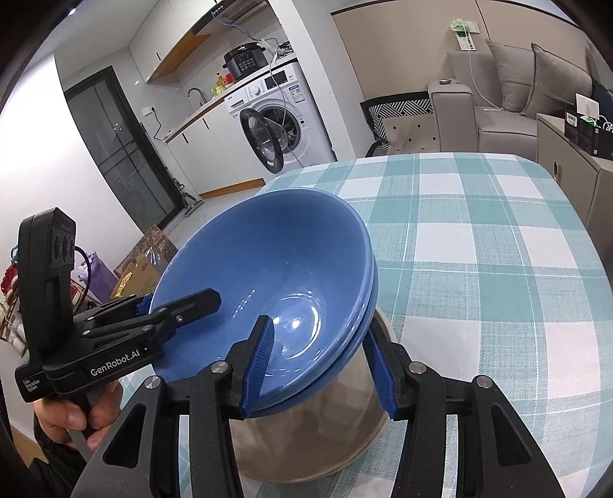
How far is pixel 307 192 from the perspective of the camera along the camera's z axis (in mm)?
170

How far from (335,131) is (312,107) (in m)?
0.204

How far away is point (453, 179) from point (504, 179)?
10.3cm

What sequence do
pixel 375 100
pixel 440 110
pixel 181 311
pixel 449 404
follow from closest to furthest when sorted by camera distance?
pixel 449 404 → pixel 181 311 → pixel 440 110 → pixel 375 100

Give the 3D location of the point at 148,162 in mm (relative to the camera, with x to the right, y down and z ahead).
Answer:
(-1787, -1085, 1826)

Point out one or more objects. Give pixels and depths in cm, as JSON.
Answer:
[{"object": "beige plate", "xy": [307, 441], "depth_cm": 14.9}]

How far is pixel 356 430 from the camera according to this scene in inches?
5.58

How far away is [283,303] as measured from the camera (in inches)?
7.72

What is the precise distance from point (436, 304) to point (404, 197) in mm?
205

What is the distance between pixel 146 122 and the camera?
163.9cm

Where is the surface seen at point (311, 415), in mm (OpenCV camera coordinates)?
(-5, 123, 165)

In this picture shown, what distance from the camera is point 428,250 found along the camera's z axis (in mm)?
260

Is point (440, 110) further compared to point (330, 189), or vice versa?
point (440, 110)

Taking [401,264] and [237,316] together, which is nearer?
[237,316]

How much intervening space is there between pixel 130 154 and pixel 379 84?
7.887 feet

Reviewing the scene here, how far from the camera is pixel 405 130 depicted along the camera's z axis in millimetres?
1482

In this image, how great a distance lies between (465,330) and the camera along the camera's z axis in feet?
0.584

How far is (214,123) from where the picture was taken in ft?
5.043
